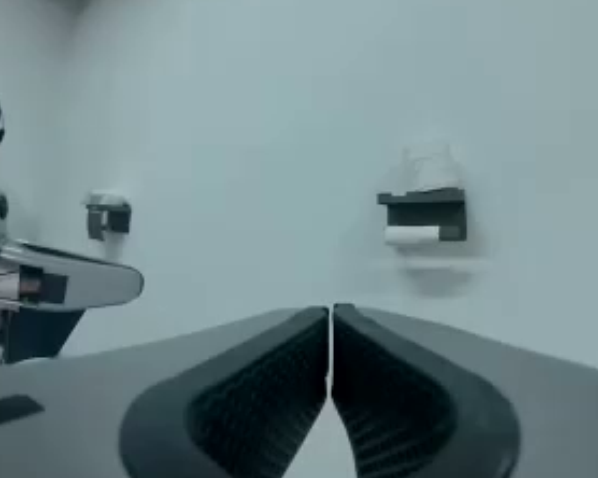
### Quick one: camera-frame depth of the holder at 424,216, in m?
0.660 meters

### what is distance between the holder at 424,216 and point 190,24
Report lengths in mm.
1139 millimeters

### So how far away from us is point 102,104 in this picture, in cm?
136.4 centimeters

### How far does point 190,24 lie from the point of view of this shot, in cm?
107.5 centimeters

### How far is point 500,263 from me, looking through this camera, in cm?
59.4 centimeters

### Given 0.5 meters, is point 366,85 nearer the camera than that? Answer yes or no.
no

